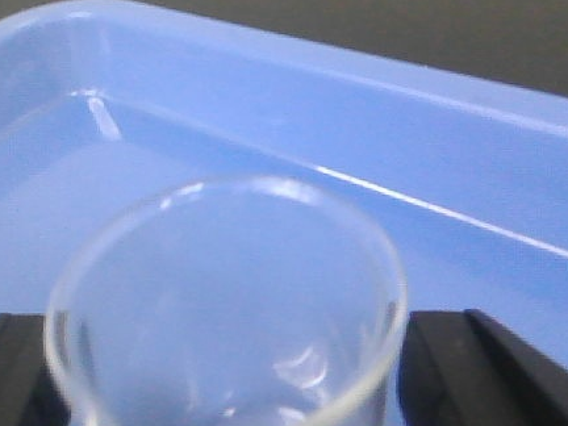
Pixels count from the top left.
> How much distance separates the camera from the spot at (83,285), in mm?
163
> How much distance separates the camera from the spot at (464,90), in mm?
173
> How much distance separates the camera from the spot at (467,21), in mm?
300
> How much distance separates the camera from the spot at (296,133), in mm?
198
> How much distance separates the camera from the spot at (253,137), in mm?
206
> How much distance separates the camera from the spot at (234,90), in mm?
205
